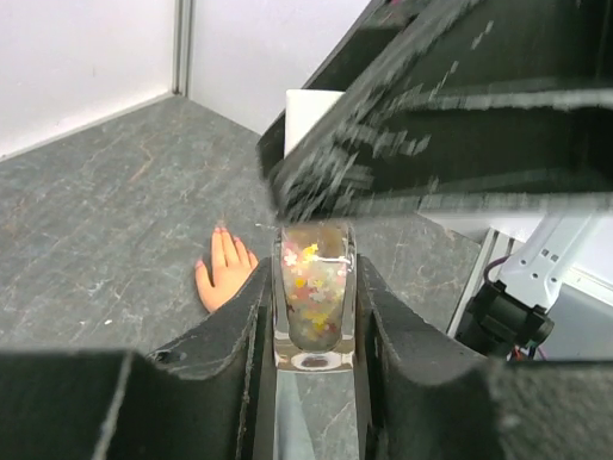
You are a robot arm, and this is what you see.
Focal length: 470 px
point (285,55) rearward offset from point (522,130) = 78.6 cm.
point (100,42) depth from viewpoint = 81.9 cm.
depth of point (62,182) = 72.2 cm.
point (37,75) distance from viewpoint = 74.6 cm.
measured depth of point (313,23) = 82.9 cm.
